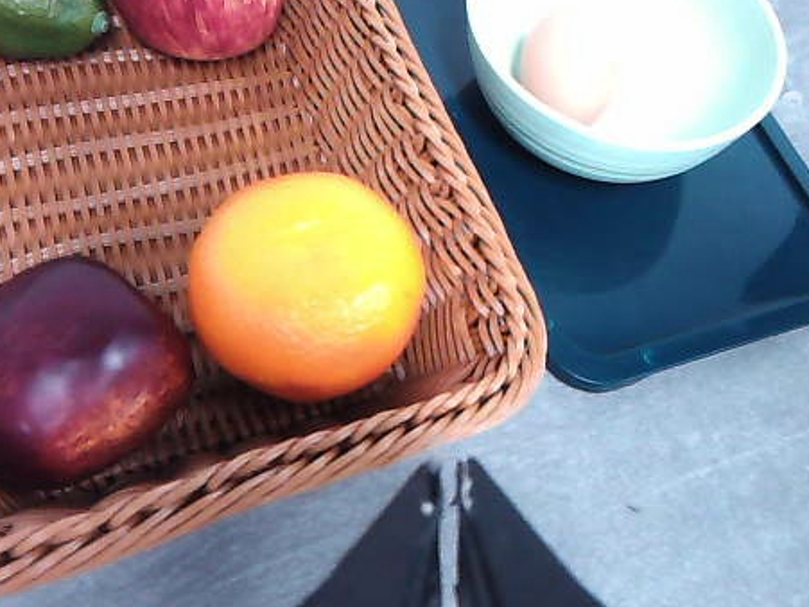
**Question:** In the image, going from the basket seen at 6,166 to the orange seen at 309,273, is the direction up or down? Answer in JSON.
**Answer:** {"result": "down"}

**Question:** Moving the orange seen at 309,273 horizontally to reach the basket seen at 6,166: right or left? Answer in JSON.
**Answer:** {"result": "left"}

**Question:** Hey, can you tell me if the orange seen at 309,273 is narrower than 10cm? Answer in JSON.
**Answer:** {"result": true}

